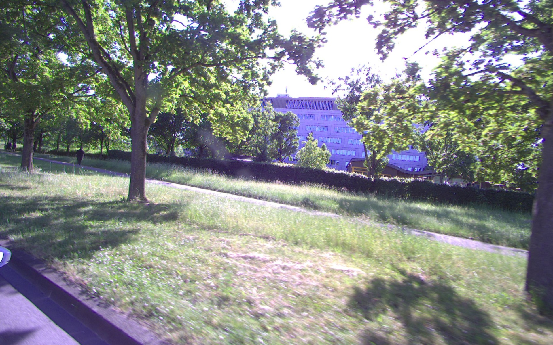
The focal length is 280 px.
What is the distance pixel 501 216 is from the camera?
19.7m

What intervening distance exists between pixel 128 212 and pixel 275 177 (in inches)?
972

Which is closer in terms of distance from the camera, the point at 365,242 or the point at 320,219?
the point at 365,242

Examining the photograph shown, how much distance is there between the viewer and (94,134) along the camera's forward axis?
4207cm

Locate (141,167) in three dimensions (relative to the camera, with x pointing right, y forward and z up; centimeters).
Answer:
(-428, 892, 38)

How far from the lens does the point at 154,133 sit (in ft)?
145

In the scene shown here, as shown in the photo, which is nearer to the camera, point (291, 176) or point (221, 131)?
point (221, 131)

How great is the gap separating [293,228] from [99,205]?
5157 millimetres

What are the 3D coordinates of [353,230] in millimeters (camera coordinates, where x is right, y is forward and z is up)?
(1856, 6953, -1184)

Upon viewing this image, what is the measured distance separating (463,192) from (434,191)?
2.31 metres

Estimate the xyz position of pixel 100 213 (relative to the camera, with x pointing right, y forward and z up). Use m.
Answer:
(-4.08, 6.54, -0.74)

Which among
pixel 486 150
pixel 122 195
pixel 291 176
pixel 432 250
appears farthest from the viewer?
pixel 291 176

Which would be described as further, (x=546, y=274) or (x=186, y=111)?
(x=186, y=111)

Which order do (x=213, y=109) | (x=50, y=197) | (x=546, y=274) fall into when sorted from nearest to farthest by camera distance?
(x=546, y=274) → (x=50, y=197) → (x=213, y=109)

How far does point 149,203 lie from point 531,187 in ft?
115

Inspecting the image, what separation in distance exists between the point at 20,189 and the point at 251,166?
2424 centimetres

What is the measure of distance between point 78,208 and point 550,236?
915 centimetres

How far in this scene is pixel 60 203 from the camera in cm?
731

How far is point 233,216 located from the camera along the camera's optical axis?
6640mm

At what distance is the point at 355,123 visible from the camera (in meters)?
8.06

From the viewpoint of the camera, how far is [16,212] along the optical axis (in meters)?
5.84

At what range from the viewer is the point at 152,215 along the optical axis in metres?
7.20

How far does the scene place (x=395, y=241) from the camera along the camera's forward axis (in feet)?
19.2
